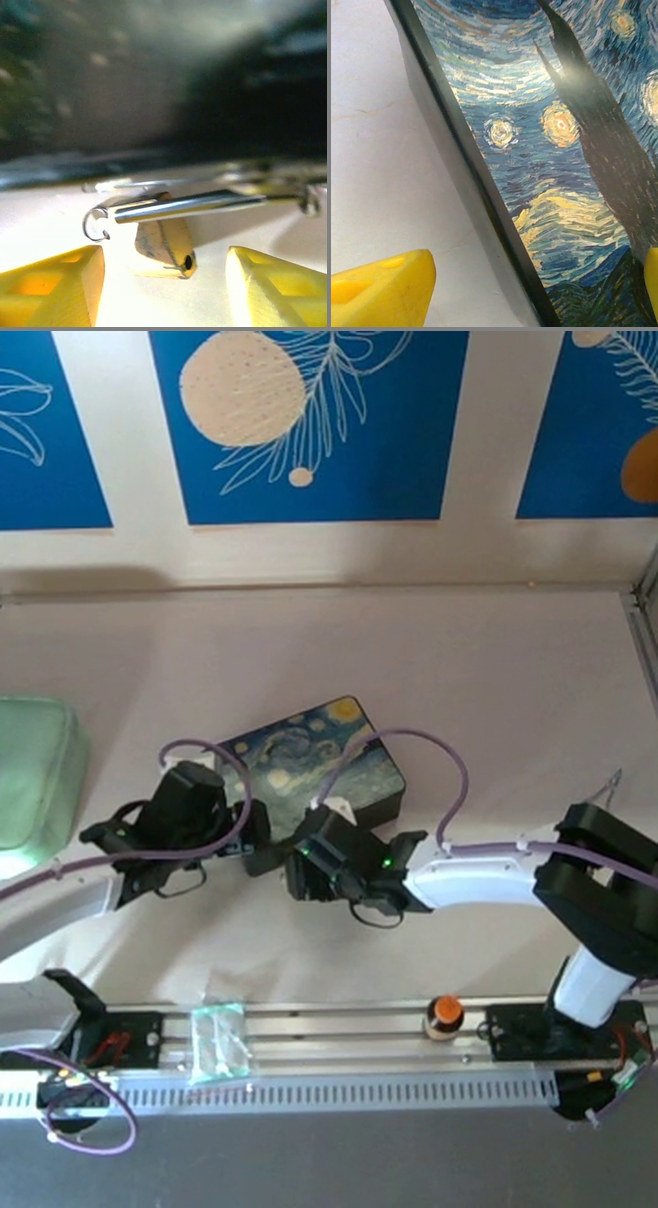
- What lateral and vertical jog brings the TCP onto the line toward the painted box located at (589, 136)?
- Relative to where the gripper currently aims, the painted box located at (589, 136) lies 1.9 cm right and 3.5 cm up.
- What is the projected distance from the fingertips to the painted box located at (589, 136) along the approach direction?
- The approach depth from the fingertips to the painted box located at (589, 136) is about 3.1 cm.
